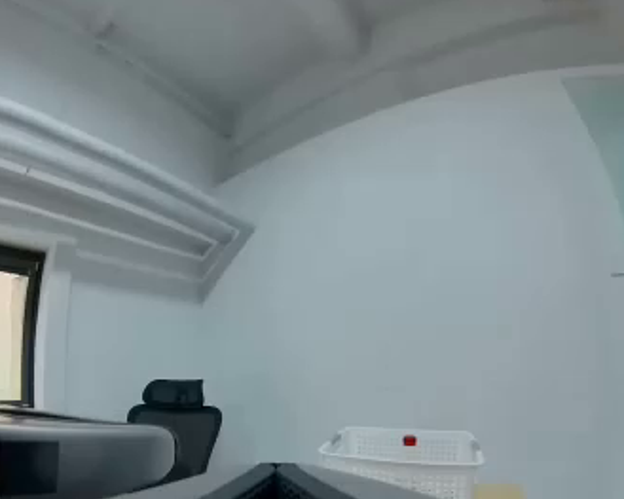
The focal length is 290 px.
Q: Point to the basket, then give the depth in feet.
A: (x=403, y=465), 1.5 ft
